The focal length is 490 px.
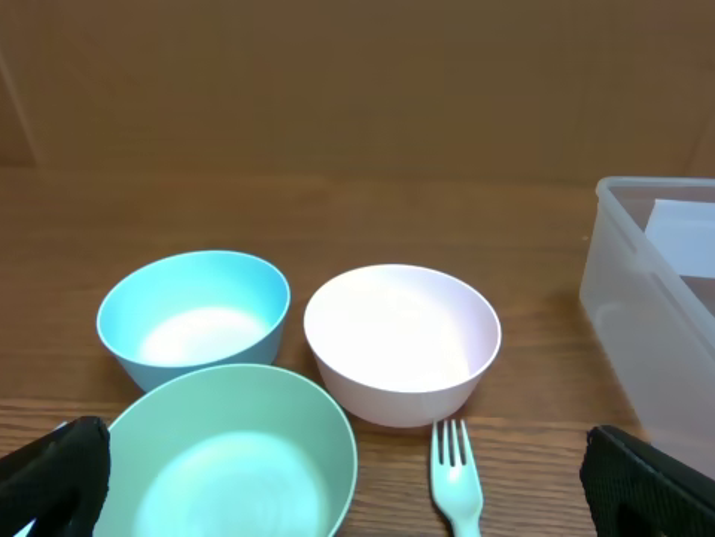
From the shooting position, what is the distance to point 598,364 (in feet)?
1.097

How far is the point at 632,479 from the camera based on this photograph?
0.080m

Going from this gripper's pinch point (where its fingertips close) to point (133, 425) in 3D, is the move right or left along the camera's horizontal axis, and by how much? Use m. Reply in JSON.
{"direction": "left", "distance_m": 0.108}

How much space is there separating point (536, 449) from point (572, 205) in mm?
347

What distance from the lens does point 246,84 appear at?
543 millimetres

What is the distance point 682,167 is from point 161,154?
0.631 meters

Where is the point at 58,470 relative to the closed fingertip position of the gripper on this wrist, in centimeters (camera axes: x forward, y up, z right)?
(-1.7, 0.1, -4.7)

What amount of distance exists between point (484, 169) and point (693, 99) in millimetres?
233

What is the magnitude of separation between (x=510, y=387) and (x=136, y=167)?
1.700ft

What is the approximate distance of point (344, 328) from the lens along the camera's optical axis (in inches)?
13.00

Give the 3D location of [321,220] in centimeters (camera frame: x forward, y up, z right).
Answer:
(50.2, 5.0, -3.8)

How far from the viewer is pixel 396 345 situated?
33.8cm

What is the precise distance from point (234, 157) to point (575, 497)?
1.643 feet

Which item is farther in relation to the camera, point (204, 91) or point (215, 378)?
point (204, 91)

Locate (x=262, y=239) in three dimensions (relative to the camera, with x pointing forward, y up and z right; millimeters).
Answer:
(467, 28, -92)

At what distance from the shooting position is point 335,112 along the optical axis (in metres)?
0.556

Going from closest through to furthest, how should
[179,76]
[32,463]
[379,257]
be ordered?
1. [32,463]
2. [379,257]
3. [179,76]

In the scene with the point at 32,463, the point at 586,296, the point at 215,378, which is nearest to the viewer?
the point at 32,463

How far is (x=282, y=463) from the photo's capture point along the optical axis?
25.8cm

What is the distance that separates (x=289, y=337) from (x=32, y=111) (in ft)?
1.553

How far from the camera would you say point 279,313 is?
12.71 inches

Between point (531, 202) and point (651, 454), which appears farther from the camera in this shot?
point (531, 202)

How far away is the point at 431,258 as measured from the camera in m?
0.444

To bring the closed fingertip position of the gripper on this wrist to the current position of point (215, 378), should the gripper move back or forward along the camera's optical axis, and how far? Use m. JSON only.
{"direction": "forward", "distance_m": 0.163}

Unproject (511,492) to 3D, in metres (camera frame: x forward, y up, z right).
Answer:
(0.252, -0.117, 0.080)

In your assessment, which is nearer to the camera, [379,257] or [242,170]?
[379,257]

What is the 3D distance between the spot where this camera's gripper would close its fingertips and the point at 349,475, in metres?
0.130
